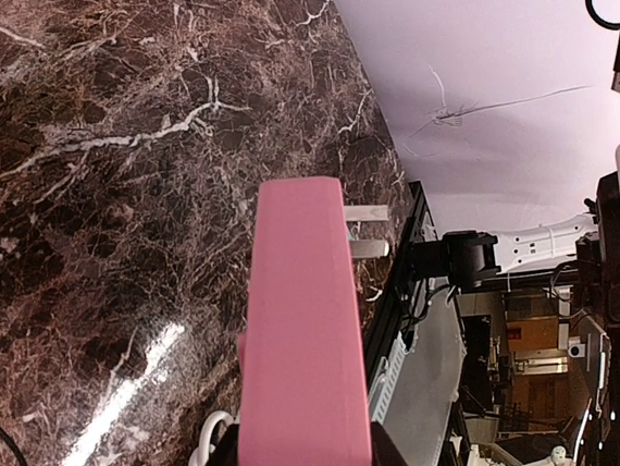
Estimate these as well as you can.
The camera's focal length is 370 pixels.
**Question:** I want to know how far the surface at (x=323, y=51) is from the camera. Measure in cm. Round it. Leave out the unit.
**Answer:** 48

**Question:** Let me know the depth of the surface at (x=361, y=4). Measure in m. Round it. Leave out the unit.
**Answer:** 0.59

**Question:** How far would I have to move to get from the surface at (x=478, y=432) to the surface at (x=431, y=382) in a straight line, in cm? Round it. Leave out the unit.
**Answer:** 338

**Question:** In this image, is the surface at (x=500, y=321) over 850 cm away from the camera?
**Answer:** no

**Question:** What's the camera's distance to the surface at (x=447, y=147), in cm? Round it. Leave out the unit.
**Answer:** 72

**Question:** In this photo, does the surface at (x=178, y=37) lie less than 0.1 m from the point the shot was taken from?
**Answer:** no

